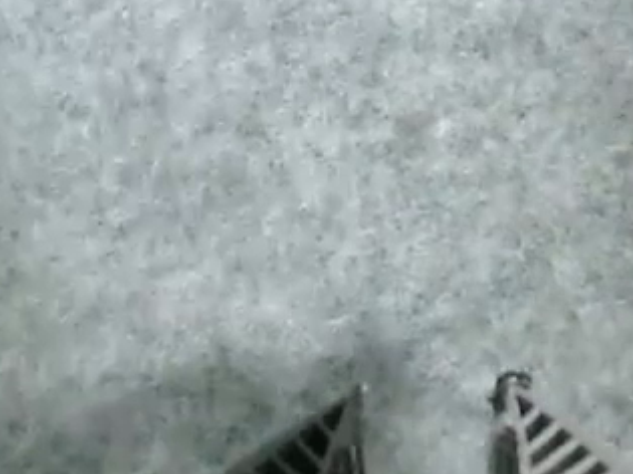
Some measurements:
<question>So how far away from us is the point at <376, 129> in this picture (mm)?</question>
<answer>170 mm</answer>
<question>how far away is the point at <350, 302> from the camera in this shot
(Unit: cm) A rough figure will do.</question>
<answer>16 cm</answer>
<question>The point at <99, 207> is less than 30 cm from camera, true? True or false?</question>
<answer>true</answer>
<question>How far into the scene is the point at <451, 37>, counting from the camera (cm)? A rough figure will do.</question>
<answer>18 cm</answer>
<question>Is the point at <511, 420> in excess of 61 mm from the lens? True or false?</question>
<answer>true</answer>
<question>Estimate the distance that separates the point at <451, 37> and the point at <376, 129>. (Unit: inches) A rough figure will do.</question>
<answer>1 in</answer>
